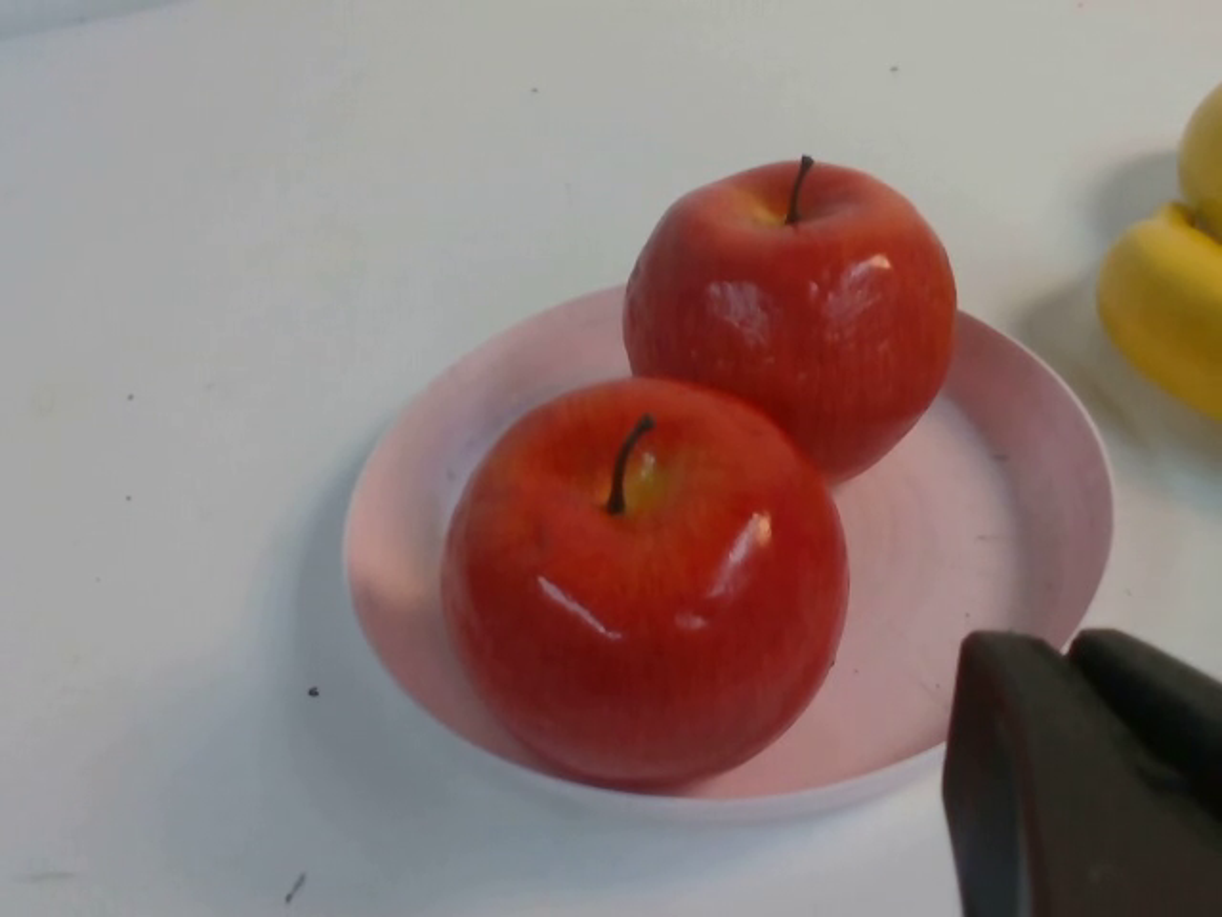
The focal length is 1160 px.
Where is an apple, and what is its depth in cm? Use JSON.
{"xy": [646, 572], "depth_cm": 20.7}
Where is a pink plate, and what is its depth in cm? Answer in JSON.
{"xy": [978, 526], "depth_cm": 29.0}
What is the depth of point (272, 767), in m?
0.269
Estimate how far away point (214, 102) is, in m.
0.547
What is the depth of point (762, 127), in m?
0.462
